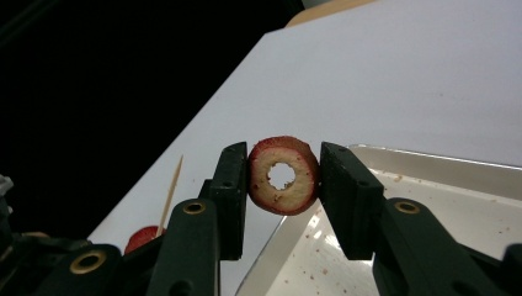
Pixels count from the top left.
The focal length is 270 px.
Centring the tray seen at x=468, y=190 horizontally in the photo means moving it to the left.
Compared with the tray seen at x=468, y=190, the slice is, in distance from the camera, closer.
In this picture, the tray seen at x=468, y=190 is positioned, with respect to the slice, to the right.
